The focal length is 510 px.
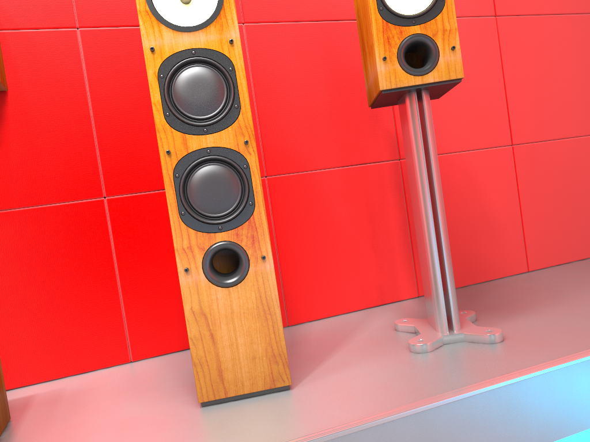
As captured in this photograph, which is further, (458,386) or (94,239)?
(94,239)

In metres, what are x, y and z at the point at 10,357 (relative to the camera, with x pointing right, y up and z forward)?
(-0.80, -0.38, 1.43)

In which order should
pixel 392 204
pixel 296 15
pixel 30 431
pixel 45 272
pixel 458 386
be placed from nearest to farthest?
pixel 458 386 < pixel 30 431 < pixel 45 272 < pixel 296 15 < pixel 392 204

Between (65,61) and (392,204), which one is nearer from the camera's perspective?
(65,61)

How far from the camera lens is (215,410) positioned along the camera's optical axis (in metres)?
1.07

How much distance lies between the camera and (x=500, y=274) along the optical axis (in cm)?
196

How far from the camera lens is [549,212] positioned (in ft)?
6.69

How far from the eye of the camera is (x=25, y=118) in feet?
4.74

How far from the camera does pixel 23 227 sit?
1442mm

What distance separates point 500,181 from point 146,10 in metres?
1.45

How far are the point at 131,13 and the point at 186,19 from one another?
56cm

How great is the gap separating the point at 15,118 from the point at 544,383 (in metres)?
1.49

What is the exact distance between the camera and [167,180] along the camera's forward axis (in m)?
1.07

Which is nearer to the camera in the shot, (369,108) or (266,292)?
(266,292)

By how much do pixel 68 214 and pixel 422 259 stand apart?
1.01 metres

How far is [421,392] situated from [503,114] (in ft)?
4.40

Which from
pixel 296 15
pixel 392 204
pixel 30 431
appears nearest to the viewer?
pixel 30 431

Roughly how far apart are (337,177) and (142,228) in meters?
0.66

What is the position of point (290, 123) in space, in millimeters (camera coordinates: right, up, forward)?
(-16, 324, 1696)

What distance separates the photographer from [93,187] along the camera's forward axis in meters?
1.50

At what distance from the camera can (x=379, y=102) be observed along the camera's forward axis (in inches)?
53.2

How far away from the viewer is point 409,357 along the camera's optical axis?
1.22m

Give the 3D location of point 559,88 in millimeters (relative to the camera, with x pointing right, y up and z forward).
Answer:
(1067, 535, 2060)
